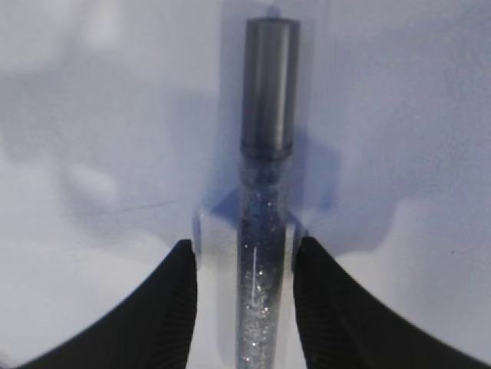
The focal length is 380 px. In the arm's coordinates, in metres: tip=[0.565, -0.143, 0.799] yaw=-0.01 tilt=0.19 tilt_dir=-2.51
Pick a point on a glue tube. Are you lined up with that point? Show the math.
Glue tube: pixel (265, 231)
Going straight down, the gripper lands at: (243, 249)
Error right in the image ~ 0.008 m
Error up in the image ~ 0.013 m
Image right, in the arm's axes = (cos(yaw), sin(yaw)) = (cos(-0.01), sin(-0.01)) = (1.000, -0.010)
Image up, in the arm's axes = (-sin(yaw), cos(yaw)) = (0.010, 1.000)
Move = error right * image right + error up * image up = 0.008 * (1.000, -0.010) + 0.013 * (0.010, 1.000) = (0.008, 0.013) m
Goal = tip + move = (0.565, -0.143) + (0.008, 0.013) = (0.573, -0.130) m
Distance to move = sqrt(0.008**2 + 0.013**2) = 0.015 m
Lined up (within 0.02 m)? 0.015 < 0.02, so yes
